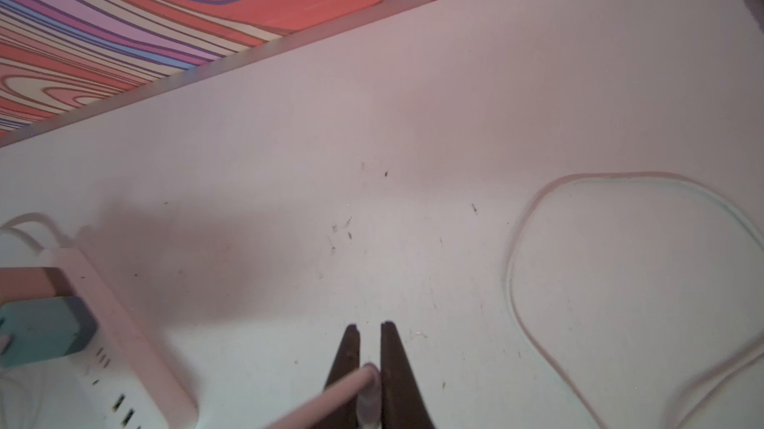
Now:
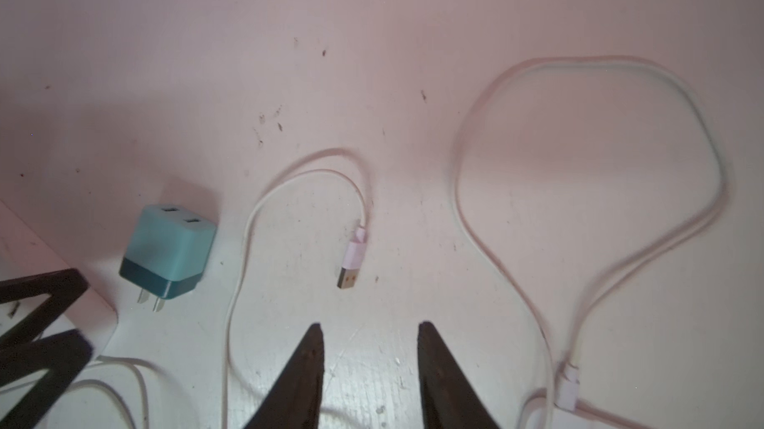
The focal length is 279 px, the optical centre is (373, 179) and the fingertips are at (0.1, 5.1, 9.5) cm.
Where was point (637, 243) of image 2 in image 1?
[713, 356]
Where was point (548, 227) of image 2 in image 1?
[611, 335]
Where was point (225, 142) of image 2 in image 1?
[303, 248]
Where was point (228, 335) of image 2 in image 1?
out of view
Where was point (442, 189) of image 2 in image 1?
[499, 295]
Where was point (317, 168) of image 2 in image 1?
[382, 272]
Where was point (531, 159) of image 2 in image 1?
[582, 266]
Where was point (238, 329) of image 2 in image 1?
out of view
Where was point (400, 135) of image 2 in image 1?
[456, 243]
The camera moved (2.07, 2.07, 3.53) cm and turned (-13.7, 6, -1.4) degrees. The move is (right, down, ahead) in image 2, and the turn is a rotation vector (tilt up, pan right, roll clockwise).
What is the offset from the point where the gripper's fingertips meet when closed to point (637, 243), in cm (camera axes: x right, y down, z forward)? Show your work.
Match in image 1: (713, 356)
Lens distortion: small, but non-square pixels can throw off triangulation
Estimated depth ≈ 15.5 cm
Right of the camera ≈ 14.7 cm
Down from the camera ≈ 3.3 cm
From the fingertips = (right, down, depth) - fingertips = (14.7, 3.3, 15.5) - (0.1, 5.1, 9.5) = (14.6, -1.8, 6.0) cm
Between the fingers? no
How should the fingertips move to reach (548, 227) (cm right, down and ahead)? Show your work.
Match in image 1: (611, 335)
Lens distortion: small, but non-square pixels can throw off triangulation
Estimated depth ≈ 16.3 cm
Right of the camera ≈ 10.3 cm
Down from the camera ≈ 2.6 cm
From the fingertips = (right, down, depth) - fingertips = (10.3, 2.6, 16.3) - (0.1, 5.1, 9.5) = (10.2, -2.5, 6.8) cm
Between the fingers? no
